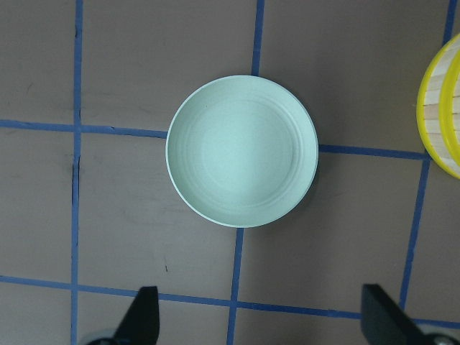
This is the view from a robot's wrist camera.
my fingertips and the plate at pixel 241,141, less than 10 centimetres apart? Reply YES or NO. NO
